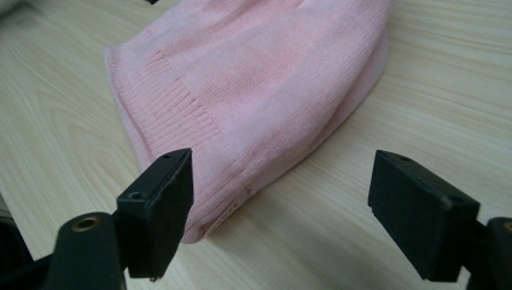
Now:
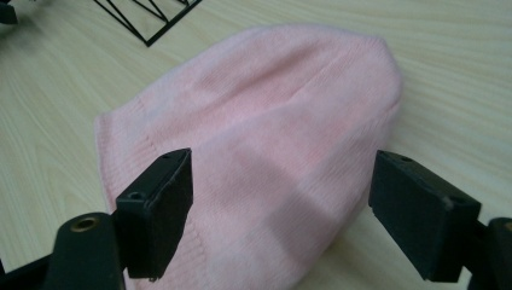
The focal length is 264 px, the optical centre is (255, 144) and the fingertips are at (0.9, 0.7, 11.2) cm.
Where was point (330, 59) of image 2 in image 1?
out of view
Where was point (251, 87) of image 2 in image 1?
[259, 3]
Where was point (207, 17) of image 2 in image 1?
out of view
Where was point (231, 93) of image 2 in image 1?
[239, 9]
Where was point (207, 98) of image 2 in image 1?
[216, 17]
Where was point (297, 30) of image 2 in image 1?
out of view
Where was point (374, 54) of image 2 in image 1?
out of view
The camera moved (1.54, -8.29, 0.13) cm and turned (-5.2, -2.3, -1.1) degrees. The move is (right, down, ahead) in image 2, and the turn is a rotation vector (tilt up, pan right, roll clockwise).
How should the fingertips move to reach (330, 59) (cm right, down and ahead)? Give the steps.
Same point in image 1: out of view, so can't triangulate
Estimated depth ≈ 16.7 cm
Right of the camera = (x - centre x) * depth / focal length = (330 - 255) * 16.7 / 264 = 4.7 cm
Down from the camera = (y - centre y) * depth / focal length = (59 - 144) * 16.7 / 264 = -5.4 cm
Offset = (right, down, depth) - fingertips = (4.7, -5.4, 16.7) - (0.9, 0.7, 11.2) = (3.8, -6.1, 5.5) cm
Would closing now pinch that exact spot? no
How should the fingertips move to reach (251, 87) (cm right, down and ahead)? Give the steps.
Same point in image 1: (259, 3)
Lens distortion: small
With the camera's turn undone = (259, 3) rotated by (5.2, 2.3, 1.1) degrees = (273, -30)
Disparity in y = -30 - 87 = -117 px
Pixels from centre = -30 - 144 = -174 px
Depth = (focal length * move down - pixels from centre * move ahead) / disparity = (264 * (-8.29) - (-174) * 0.13) / (-117) = (-2188.56 - (-22.62)) / (-117) = -2165.94 / (-117) = 18.5 cm
Right of the camera = (x - centre x) * depth / focal length = (251 - 255) * 18.5 / 264 = -0.3 cm
Down from the camera = (y - centre y) * depth / focal length = (87 - 144) * 18.5 / 264 = -4.0 cm
Offset = (right, down, depth) - fingertips = (-0.3, -4.0, 18.5) - (0.9, 0.7, 11.2) = (-1.2, -4.7, 7.3) cm
Would closing now pinch that exact spot? no
